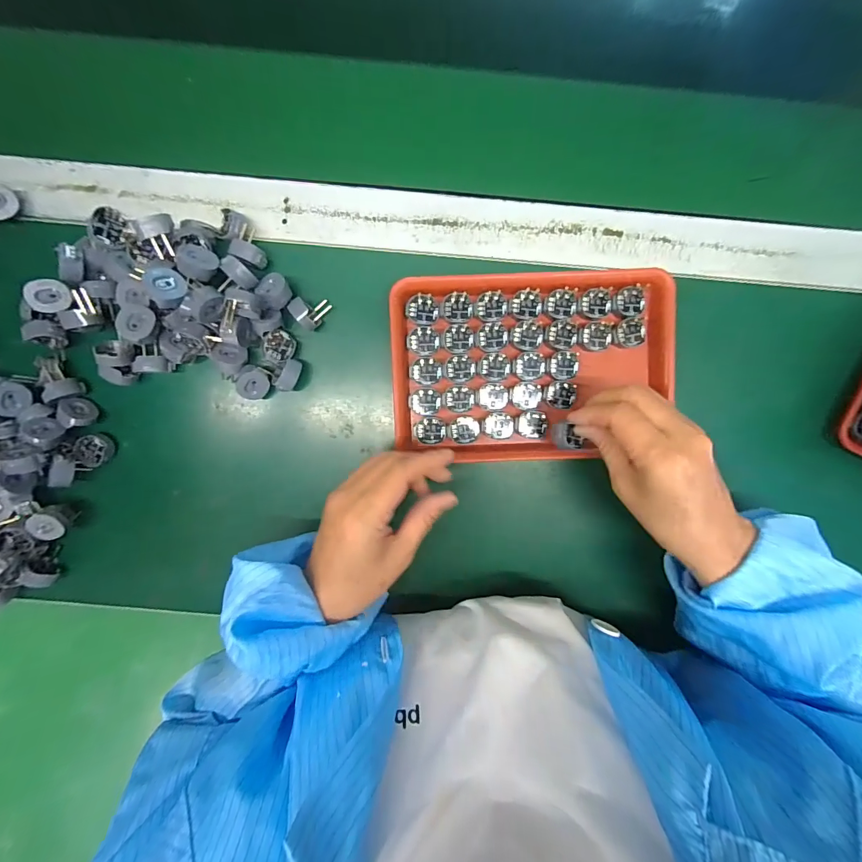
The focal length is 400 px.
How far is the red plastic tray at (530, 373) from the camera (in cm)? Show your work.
Edge pixels: (391, 371), (676, 362)
Real size ≈ 24.7 cm
Size in pixels = √((676 - 391)² + (371 - 362)²) = 285 px
Distance = focal length · real size / size in pixels = 400 · 24.7 / 285 = 34.7 cm
